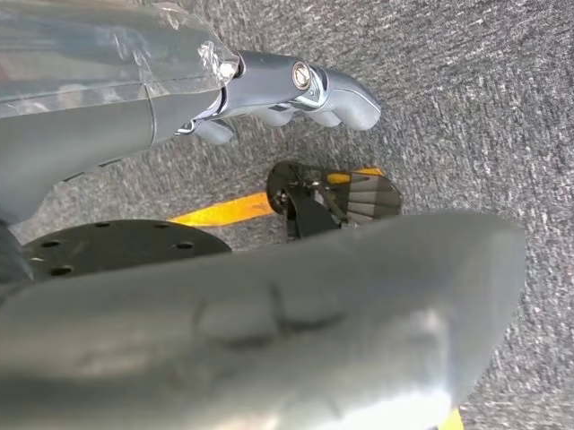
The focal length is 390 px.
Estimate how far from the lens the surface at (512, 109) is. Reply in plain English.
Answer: The depth of the surface at (512, 109) is 43.2 centimeters.
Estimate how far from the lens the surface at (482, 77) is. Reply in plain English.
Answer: The depth of the surface at (482, 77) is 43.4 centimeters.
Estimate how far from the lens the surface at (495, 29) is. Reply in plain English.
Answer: The depth of the surface at (495, 29) is 41.9 centimeters.
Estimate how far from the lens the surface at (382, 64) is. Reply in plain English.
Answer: The depth of the surface at (382, 64) is 47.2 centimeters.
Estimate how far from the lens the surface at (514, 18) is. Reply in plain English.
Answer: The depth of the surface at (514, 18) is 41.1 centimeters.
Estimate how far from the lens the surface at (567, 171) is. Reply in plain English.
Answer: The depth of the surface at (567, 171) is 42.8 centimeters.
